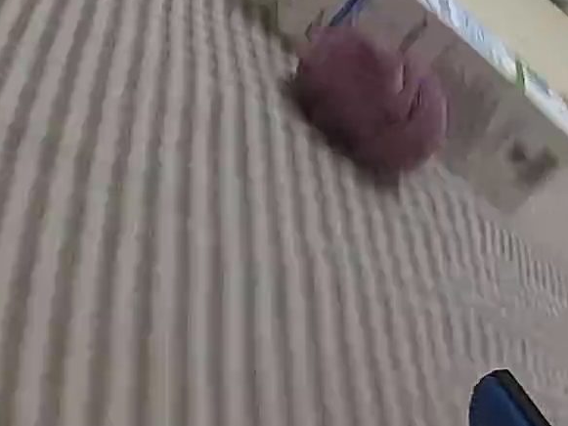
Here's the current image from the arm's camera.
If each half of the frame held a separate inventory, which half's inventory, left or right, would be missing the wad? Answer: Left.
Which direction, right or left, would a camera pan that heads away from the wad? Answer: Left.
